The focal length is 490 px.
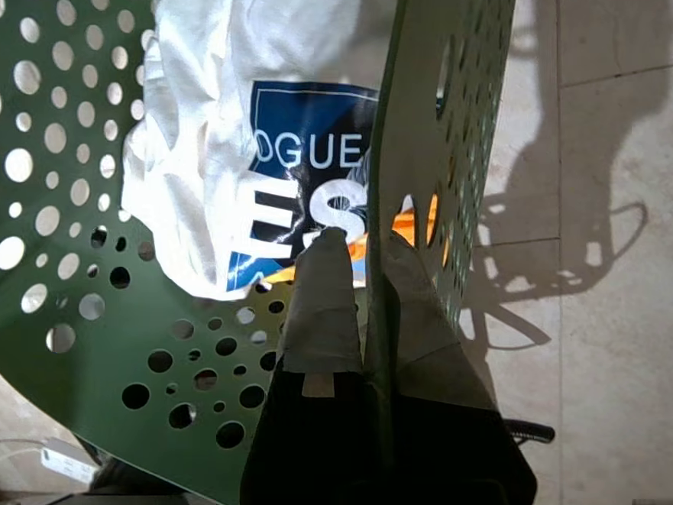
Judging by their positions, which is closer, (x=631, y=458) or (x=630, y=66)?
(x=630, y=66)

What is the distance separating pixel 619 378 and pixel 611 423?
0.09 meters

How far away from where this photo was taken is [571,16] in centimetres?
55.0

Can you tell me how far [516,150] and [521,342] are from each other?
303 mm

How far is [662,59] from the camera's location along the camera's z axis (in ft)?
1.82

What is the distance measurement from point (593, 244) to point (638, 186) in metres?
0.09

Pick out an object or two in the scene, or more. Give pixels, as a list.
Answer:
- white power strip [66,462]
- printed cloth [198,161]

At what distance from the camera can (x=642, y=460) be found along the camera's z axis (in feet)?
2.60

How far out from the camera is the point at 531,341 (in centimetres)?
75.8

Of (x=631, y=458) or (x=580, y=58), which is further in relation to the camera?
(x=631, y=458)

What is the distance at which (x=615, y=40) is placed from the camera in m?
0.55

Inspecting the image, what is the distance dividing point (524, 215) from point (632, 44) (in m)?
0.22

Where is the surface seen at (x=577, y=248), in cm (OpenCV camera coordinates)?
(32.3, -0.5, 67.9)

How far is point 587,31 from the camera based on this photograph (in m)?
0.55

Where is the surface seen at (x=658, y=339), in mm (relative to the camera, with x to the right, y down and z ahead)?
(454, 123, 710)

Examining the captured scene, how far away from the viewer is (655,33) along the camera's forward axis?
1.785 feet

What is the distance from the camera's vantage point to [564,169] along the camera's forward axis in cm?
63.0
